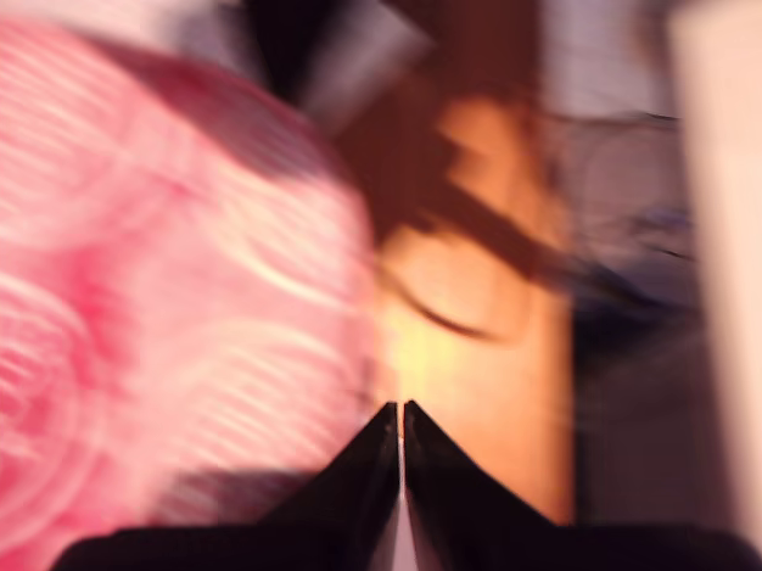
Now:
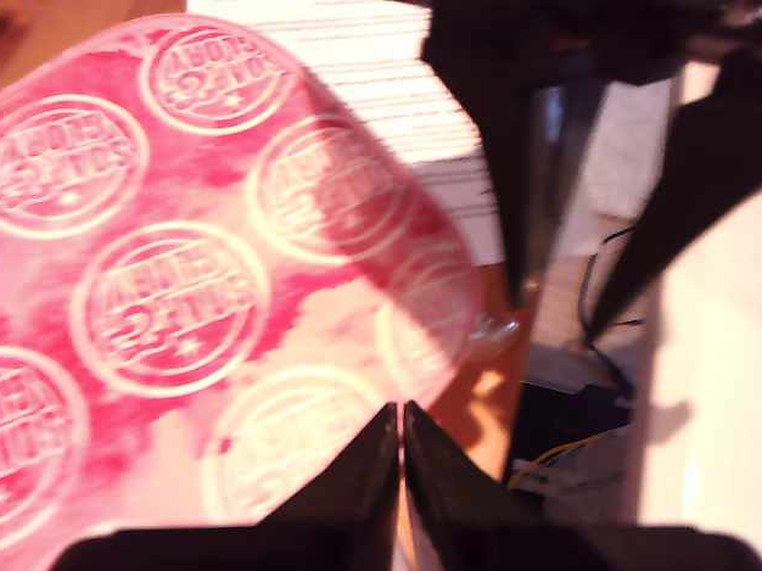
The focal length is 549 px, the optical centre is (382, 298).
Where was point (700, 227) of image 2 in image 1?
moved
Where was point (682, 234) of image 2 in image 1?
moved
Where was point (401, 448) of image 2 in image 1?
on the gripper
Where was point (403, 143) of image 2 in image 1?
hidden
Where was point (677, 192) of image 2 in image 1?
moved
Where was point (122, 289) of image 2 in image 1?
out of view
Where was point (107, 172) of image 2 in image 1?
out of view
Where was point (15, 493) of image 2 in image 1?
out of view
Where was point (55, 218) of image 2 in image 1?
out of view
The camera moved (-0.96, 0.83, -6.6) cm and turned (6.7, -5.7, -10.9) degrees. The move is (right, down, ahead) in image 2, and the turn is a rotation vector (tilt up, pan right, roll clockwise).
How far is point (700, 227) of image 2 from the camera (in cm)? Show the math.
In image 1: it moved, so can't triangulate
Depth by eye ≈ 12.6 cm
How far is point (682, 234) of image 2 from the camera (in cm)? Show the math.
In image 1: it moved, so can't triangulate
Depth by eye ≈ 13.0 cm
